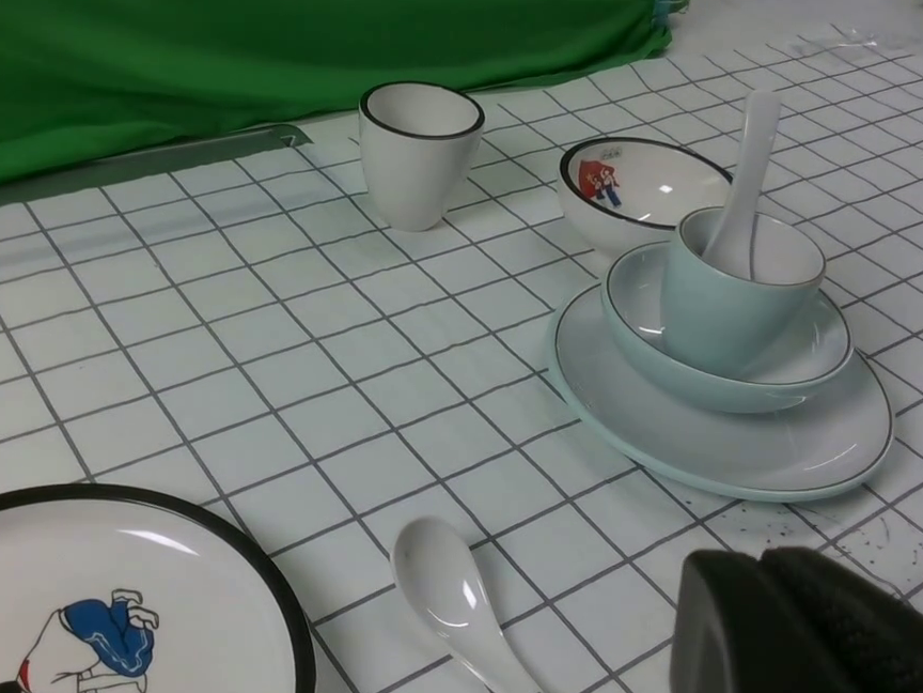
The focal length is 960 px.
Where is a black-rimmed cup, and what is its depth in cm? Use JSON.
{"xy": [436, 109], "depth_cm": 63.1}
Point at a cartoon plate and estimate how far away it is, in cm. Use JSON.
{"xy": [69, 619], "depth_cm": 37.6}
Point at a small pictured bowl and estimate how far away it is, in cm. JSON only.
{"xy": [635, 181], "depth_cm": 65.0}
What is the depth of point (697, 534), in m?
0.449
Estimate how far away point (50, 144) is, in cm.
62.3
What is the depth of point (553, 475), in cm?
46.9
